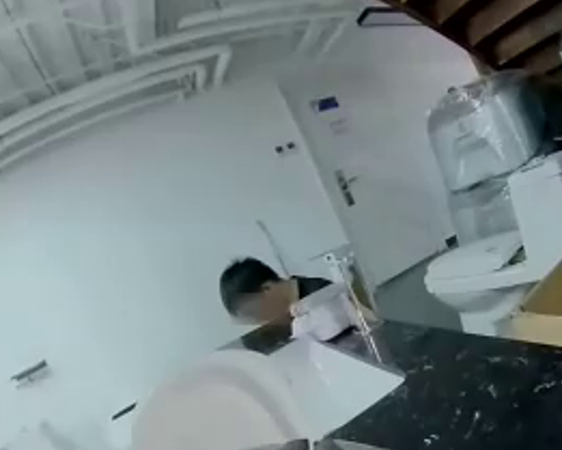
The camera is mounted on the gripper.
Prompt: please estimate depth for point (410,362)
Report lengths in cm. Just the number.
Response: 40.3

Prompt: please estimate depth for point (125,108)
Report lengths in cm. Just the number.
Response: 240.0

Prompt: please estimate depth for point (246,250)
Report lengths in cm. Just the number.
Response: 256.3

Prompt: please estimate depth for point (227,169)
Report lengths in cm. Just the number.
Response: 265.6

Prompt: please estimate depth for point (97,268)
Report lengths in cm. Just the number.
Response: 225.6

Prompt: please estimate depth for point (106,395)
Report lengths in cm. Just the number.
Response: 206.9

